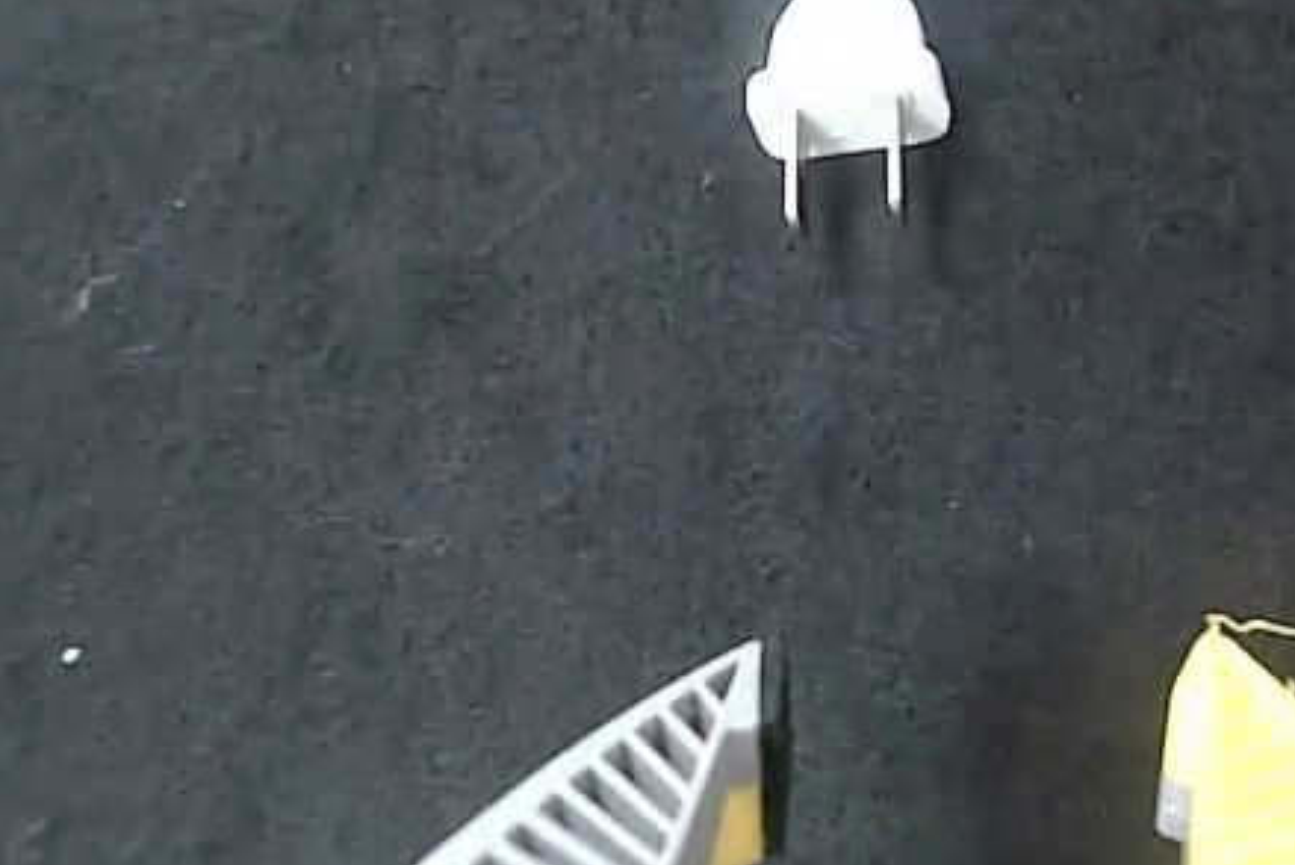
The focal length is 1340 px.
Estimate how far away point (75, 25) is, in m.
0.200
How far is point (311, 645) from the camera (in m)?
0.167
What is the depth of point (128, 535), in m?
0.176
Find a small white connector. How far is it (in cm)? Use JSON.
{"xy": [848, 81], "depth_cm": 16.3}
